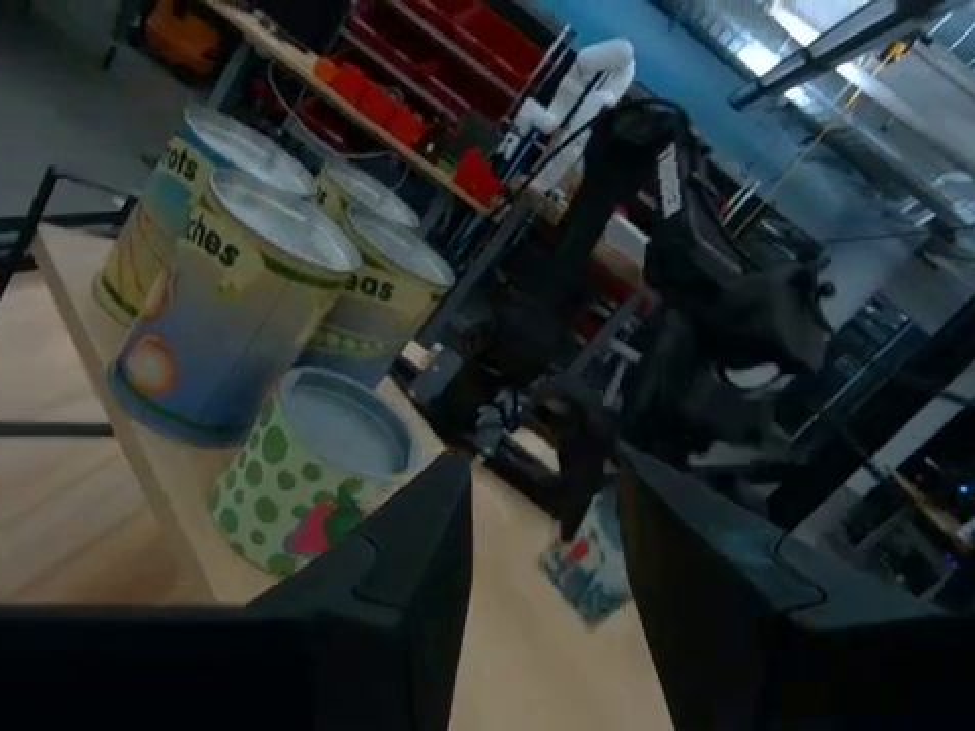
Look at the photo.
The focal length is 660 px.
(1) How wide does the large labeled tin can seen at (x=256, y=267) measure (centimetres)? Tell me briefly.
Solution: roughly 6.0 cm
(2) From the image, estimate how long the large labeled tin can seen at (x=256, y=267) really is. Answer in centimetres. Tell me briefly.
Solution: Around 11.3 cm, longest side.
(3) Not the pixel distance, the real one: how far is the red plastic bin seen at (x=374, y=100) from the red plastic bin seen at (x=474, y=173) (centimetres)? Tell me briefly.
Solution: Estimated: 57.3 cm.
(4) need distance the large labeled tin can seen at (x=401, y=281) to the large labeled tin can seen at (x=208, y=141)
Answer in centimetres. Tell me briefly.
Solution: Roughly 10.5 cm.
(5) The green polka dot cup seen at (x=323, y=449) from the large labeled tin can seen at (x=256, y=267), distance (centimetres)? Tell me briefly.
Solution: 7.2 cm or so.
